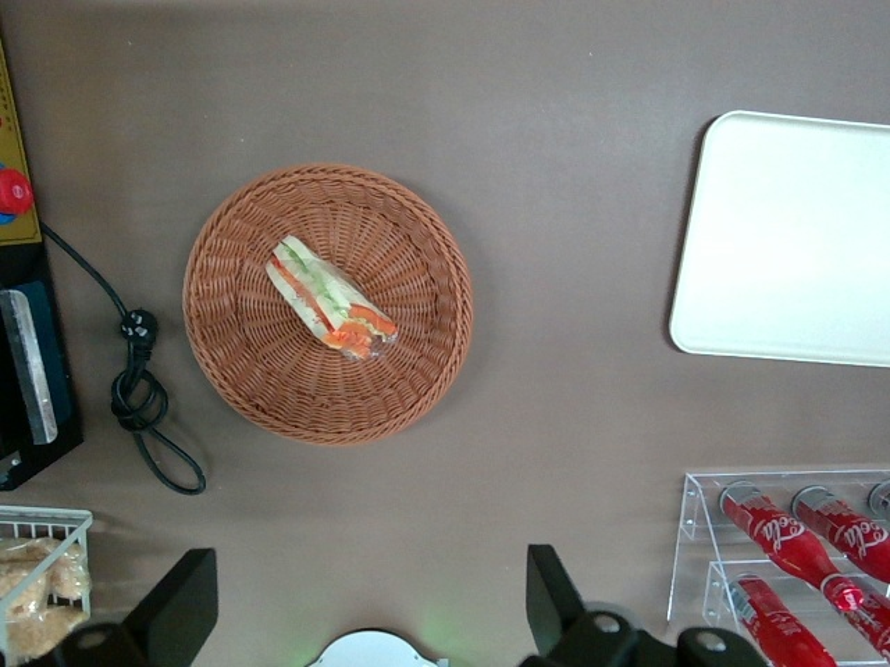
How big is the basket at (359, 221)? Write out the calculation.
Physical size ≈ 28.9 cm
Edge pixels: (184, 304), (470, 304)
Apparent size = 470 - 184 = 286 px
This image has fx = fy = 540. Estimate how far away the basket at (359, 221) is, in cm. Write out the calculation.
Distance = focal length * physical size / apparent size = 540 * 28.9 / 286 = 54.6 cm
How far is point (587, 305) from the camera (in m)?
0.61
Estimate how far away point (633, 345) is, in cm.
62.9
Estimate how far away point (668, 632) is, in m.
0.73
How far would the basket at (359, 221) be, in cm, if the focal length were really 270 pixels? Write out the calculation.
Distance = focal length * physical size / apparent size = 270 * 28.9 / 286 = 27.3 cm
